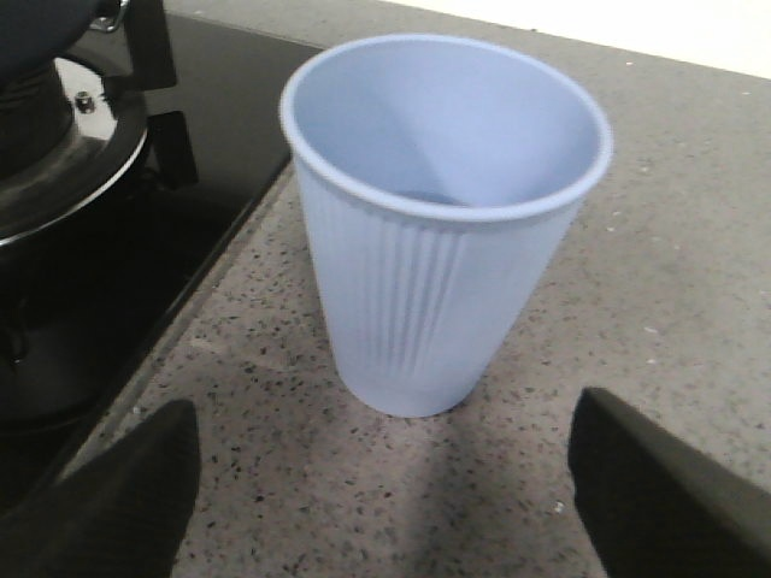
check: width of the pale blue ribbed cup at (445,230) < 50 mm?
Nope.
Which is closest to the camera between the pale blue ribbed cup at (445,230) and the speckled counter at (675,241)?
Looks like the pale blue ribbed cup.
